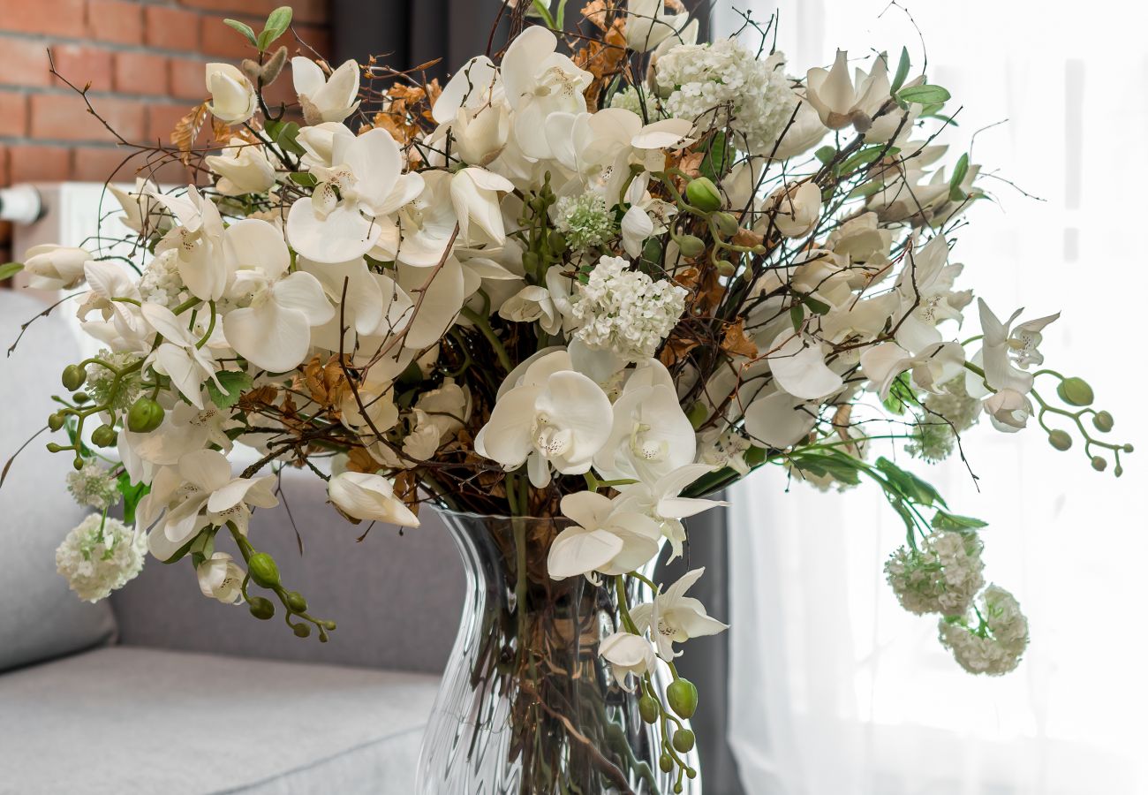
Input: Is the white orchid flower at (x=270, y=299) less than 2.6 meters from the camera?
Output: yes
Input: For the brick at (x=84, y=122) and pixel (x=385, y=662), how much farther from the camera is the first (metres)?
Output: ~0.69 meters
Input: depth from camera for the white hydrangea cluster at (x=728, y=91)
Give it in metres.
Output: ~1.16 meters
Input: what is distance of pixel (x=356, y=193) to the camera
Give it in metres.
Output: ~1.11 meters
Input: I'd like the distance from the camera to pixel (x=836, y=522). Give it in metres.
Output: ~2.63 meters
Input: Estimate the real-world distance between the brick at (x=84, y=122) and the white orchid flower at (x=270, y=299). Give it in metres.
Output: ~2.01 meters
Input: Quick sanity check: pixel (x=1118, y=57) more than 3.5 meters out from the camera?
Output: no
